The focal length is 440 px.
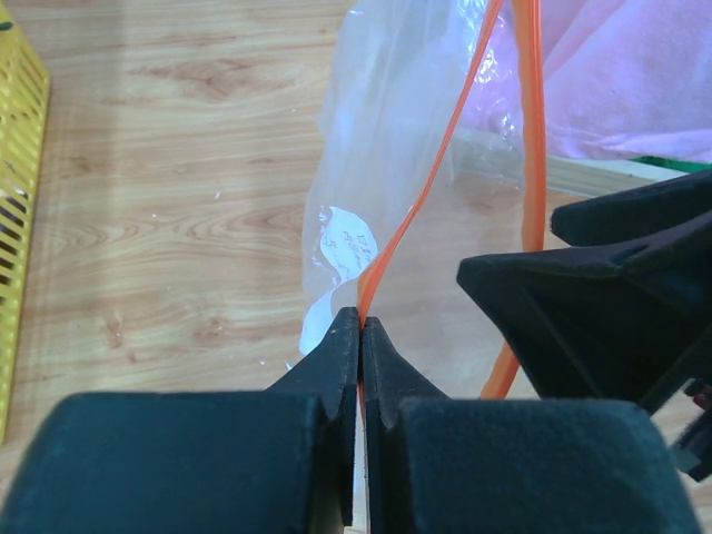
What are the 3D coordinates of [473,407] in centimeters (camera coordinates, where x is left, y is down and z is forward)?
(-0.9, 1.1, 3.4)

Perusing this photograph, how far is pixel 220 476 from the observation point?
31mm

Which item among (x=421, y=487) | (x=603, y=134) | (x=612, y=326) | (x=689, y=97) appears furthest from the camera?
(x=603, y=134)

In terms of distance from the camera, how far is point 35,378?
0.380m

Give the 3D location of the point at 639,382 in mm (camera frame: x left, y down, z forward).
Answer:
(-74, 30, 116)

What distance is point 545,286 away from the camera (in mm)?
132

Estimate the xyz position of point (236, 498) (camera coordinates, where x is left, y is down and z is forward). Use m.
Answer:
(0.009, 0.016, 0.030)

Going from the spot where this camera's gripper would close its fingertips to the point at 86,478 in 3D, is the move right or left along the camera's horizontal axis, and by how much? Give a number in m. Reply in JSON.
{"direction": "left", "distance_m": 0.019}

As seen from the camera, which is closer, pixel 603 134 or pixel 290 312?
pixel 603 134

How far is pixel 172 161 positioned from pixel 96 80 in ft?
0.456

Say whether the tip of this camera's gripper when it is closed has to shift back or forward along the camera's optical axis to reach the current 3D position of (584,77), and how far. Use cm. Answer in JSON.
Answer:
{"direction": "forward", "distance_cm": 7.5}

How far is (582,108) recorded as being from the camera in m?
0.234

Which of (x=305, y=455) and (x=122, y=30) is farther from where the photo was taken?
(x=122, y=30)

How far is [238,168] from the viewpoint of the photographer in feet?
1.474

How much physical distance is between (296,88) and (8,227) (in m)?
0.307

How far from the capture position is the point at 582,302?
0.401ft

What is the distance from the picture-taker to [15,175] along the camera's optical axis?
39.0 centimetres

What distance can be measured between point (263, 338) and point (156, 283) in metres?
0.116

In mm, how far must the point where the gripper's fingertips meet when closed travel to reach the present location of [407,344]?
263

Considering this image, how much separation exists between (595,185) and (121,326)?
47.9 centimetres

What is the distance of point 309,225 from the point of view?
427mm

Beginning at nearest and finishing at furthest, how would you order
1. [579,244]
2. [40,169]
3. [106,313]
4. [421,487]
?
[421,487], [579,244], [106,313], [40,169]

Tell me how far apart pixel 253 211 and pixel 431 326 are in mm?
208

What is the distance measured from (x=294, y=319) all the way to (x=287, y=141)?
191 millimetres

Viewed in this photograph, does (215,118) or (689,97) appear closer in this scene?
(689,97)

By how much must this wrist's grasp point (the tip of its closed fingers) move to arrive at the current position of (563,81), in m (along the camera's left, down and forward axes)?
(-0.112, -0.123, 0.089)

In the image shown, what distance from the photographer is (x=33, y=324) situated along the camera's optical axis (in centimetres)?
39.3
